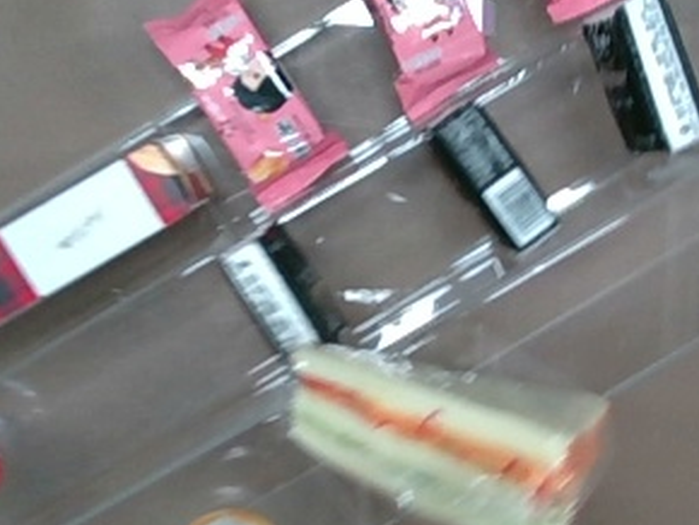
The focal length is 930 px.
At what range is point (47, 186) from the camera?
0.58m

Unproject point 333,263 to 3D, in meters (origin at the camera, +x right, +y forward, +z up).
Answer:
(-0.009, 0.585, -0.001)

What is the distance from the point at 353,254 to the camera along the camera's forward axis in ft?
1.92

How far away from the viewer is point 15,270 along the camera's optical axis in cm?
47.5

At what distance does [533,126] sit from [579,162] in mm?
37

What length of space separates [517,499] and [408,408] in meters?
0.06

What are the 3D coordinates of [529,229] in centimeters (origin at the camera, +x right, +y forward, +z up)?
(8.5, 44.1, 1.5)

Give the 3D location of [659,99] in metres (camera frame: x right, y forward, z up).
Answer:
(0.145, 0.433, 0.076)

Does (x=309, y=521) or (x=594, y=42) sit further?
(x=309, y=521)

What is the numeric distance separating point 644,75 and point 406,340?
0.761 feet

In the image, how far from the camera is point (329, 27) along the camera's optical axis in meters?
0.57

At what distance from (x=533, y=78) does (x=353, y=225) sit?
143 mm

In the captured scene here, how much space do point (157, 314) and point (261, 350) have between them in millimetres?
69

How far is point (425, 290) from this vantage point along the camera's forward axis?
23.07 inches

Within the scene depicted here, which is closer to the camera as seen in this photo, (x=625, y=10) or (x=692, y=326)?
(x=625, y=10)

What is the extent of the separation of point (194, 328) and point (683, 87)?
0.32 metres

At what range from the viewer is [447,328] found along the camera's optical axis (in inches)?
23.20

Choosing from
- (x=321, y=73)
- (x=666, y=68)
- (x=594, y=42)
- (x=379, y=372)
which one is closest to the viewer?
(x=379, y=372)

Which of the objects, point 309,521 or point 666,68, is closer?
point 666,68

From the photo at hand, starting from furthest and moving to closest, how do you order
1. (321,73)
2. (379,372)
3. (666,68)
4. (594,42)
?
(321,73)
(594,42)
(666,68)
(379,372)

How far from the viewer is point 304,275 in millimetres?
468

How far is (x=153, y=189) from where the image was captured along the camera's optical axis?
0.47m

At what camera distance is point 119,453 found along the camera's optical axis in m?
0.60
